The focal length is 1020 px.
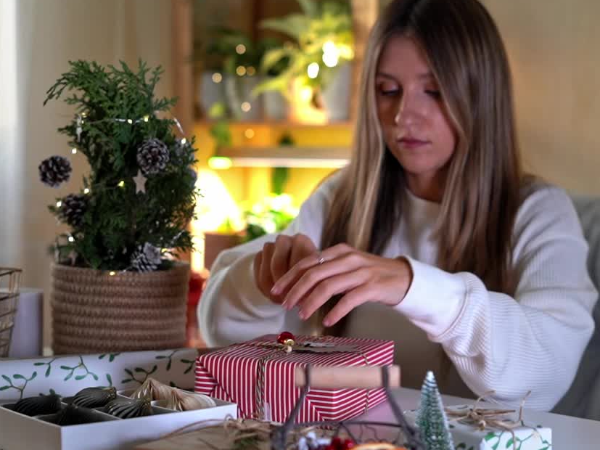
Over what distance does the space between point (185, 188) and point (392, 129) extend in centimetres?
44

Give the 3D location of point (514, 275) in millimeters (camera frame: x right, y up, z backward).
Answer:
(317, -75, -1498)

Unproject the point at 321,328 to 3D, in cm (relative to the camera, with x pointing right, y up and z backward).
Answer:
(4, -17, -167)

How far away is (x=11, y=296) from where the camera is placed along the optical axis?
4.23 feet

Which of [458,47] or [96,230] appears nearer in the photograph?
[96,230]

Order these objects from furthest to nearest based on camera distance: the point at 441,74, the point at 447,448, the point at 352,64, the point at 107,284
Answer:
the point at 352,64, the point at 441,74, the point at 107,284, the point at 447,448

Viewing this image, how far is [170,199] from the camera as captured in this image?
131cm

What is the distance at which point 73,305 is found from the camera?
1.30m

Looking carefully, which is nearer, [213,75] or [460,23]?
[460,23]

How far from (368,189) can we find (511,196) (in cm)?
24

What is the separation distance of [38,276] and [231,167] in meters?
1.00

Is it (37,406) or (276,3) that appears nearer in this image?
(37,406)

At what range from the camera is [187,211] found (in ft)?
4.38

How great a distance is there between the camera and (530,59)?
2362 mm

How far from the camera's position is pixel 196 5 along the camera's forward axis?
315 cm

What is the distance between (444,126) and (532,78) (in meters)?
0.86

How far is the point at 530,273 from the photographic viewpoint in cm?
143

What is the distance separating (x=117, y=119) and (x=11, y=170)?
111 cm

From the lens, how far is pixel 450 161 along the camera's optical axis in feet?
5.36

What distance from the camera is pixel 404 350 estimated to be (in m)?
1.61

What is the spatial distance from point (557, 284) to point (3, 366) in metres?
0.75

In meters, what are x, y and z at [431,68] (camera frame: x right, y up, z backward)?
(0.20, 0.24, -1.56)

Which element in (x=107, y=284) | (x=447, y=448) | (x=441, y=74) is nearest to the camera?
(x=447, y=448)
